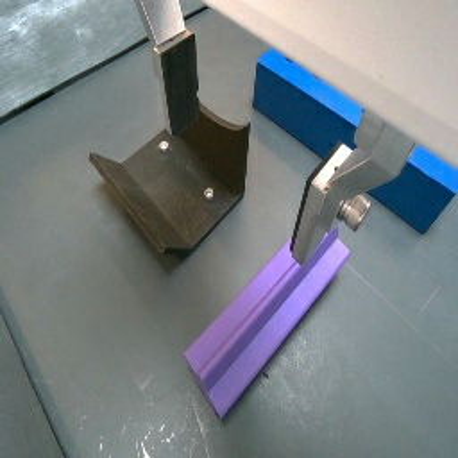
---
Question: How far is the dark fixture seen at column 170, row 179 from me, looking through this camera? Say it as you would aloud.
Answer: Three hundred three millimetres

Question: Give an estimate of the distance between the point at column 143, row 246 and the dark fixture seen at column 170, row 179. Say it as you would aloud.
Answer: Sixty-three millimetres

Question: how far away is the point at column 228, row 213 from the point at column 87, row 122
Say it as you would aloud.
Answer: Two hundred nine millimetres

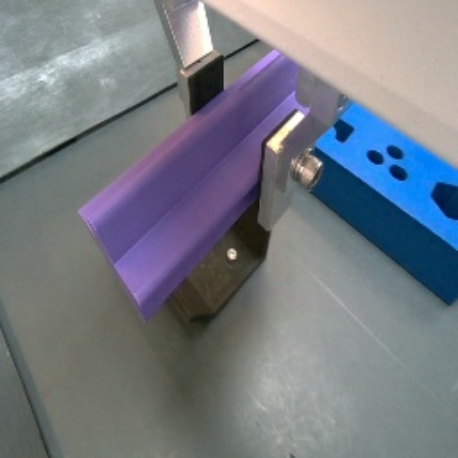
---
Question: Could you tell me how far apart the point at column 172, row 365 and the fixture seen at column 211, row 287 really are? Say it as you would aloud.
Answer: Sixty-five millimetres

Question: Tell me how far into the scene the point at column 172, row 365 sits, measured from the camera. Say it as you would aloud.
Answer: Two hundred forty-three millimetres

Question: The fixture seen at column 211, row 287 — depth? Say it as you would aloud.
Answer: Two hundred seventy-four millimetres

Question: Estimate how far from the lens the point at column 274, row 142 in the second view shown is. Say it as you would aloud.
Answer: One hundred twenty-two millimetres

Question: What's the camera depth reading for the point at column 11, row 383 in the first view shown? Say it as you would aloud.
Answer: Two hundred three millimetres

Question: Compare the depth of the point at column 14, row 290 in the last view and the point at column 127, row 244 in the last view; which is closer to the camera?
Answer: The point at column 127, row 244 in the last view

